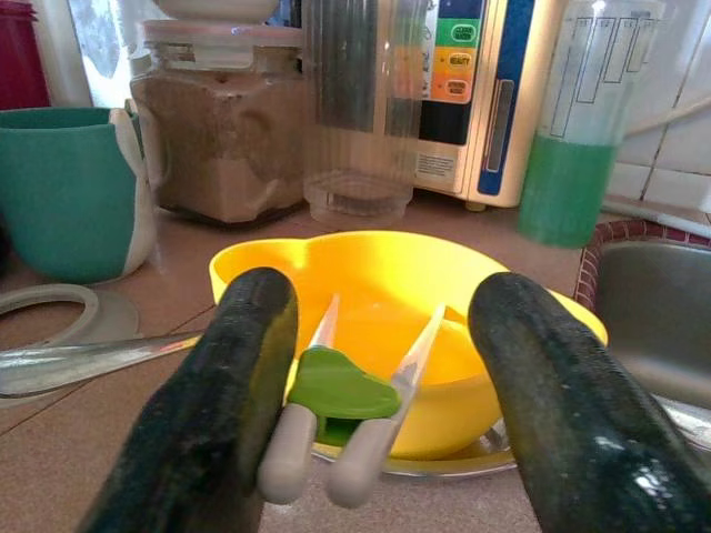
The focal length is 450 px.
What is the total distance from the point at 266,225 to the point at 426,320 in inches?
7.42

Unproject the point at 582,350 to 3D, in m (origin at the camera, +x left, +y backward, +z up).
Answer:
(-0.034, -0.069, -0.013)

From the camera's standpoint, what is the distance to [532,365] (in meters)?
0.073

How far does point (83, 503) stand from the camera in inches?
5.92

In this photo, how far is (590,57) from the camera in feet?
0.971

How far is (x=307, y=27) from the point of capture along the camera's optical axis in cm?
32.0

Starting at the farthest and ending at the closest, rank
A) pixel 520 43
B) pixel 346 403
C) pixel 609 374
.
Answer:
pixel 520 43, pixel 346 403, pixel 609 374

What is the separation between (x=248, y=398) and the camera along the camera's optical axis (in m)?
0.065

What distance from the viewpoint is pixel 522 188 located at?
0.362m

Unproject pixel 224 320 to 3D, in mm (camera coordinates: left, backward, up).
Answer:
(23, -77, -9)

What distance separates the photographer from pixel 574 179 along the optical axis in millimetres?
329

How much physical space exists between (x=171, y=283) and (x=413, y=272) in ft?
0.509

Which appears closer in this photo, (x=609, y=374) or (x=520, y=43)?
(x=609, y=374)

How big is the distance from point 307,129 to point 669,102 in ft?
1.174

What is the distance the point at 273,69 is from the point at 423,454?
27.8 centimetres

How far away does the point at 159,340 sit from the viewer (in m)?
0.224

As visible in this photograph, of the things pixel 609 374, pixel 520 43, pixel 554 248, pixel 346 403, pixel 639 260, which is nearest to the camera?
pixel 609 374

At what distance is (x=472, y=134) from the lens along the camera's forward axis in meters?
0.357

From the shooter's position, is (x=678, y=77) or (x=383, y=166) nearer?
(x=383, y=166)

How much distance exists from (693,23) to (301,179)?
0.385 meters

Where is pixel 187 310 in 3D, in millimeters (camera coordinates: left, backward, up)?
(98, -252, -25)

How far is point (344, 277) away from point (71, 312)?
0.151 meters
